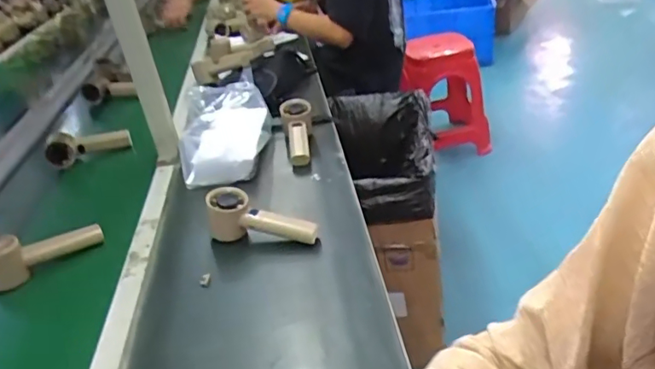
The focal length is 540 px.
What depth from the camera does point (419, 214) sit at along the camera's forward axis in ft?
3.825

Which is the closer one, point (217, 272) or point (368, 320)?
point (368, 320)

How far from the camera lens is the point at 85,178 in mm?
1034

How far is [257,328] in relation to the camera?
0.610 meters

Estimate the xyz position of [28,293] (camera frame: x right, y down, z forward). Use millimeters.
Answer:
(-410, 149, 739)

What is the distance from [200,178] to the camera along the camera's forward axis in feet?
2.876

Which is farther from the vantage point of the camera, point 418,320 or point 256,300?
point 418,320

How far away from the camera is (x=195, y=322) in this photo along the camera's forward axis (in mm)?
624

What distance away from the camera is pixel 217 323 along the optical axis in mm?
623

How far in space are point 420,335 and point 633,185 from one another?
111.5 centimetres

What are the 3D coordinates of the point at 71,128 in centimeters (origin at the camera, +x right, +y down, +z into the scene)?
(-58.1, -12.6, 123.1)

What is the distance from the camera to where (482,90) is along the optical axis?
242.3cm

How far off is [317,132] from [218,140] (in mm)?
254

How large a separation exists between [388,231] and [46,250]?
2.212 ft

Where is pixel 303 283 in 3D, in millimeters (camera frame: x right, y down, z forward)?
(-30, 123, 671)

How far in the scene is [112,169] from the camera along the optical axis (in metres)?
1.051

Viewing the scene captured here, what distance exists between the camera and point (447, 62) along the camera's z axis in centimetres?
214.7

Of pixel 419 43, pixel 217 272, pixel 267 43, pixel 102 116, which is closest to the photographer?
pixel 217 272

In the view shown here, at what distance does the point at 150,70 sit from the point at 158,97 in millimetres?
60

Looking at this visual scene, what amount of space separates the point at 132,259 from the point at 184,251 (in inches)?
2.79

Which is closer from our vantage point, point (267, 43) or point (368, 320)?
point (368, 320)

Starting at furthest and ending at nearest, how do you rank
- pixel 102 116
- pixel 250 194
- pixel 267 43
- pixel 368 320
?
pixel 267 43, pixel 102 116, pixel 250 194, pixel 368 320

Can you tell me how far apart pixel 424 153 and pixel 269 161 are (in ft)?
1.339
